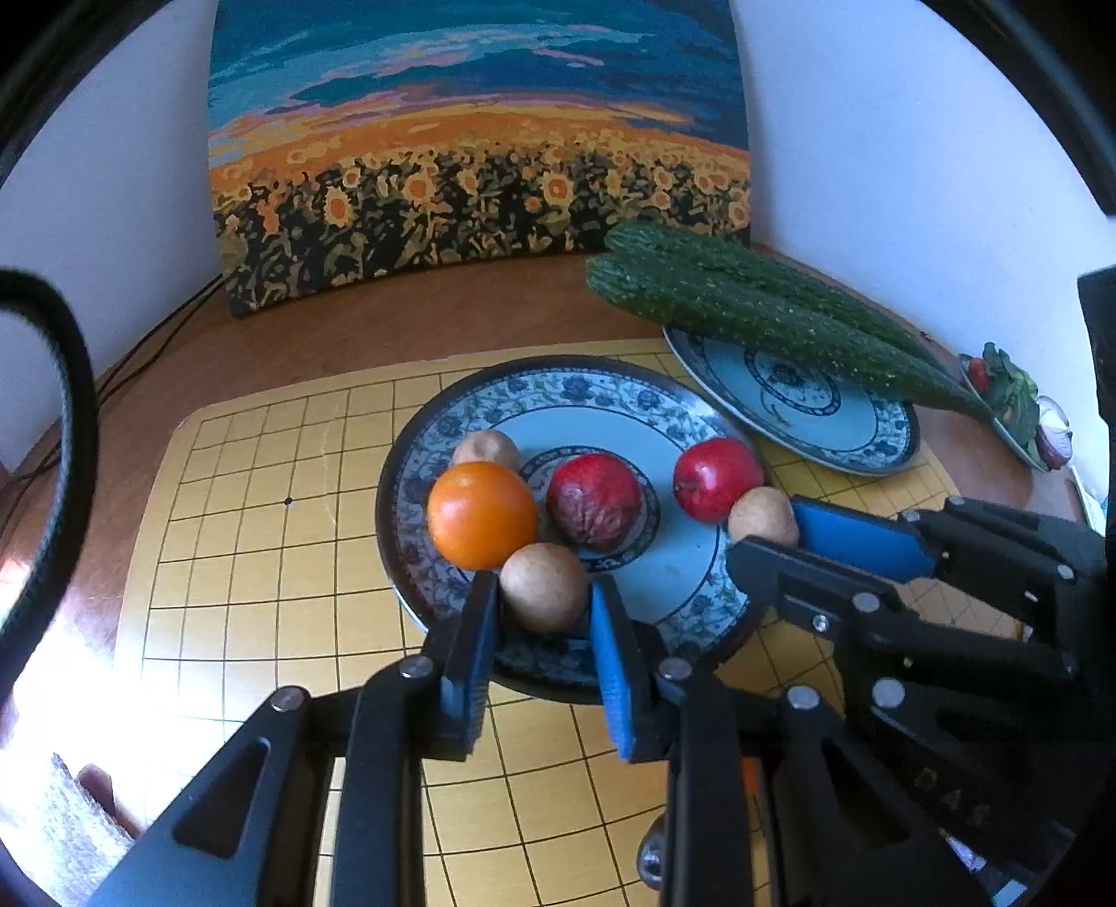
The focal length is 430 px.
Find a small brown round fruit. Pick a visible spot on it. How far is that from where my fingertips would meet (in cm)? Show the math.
Where the fingertips would meet: pixel (538, 586), depth ~ 13.1 cm
Small brown round fruit: pixel (544, 580), depth ~ 10.8 cm
Ahead = object depth - fingertip depth = 10.8 - 13.1 = -2.3 cm
Right of the fingertips ~ 0.2 cm
Down from the fingertips ~ -0.7 cm
Straight-line distance = sqrt(ahead**2 + right**2 + down**2) = sqrt((-2.3)**2 + 0.2**2 + (-0.7)**2) = 2.4 cm
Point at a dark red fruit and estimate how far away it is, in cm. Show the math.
Pixel: (594, 495)
Opposite edges: (579, 545), (608, 453)
Apparent size = sqrt((608 - 579)**2 + (545 - 453)**2) = 96 px
Real size ~ 3.0 cm
Distance = focal length * real size / apparent size = 430 * 3.0 / 96 = 13.4 cm
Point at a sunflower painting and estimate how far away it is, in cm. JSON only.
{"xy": [385, 137], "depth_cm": 22.3}
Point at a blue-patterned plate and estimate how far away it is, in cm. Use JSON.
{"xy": [835, 423], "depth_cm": 19.2}
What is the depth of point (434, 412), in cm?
16.5
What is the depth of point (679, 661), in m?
0.078
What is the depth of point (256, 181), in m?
0.204
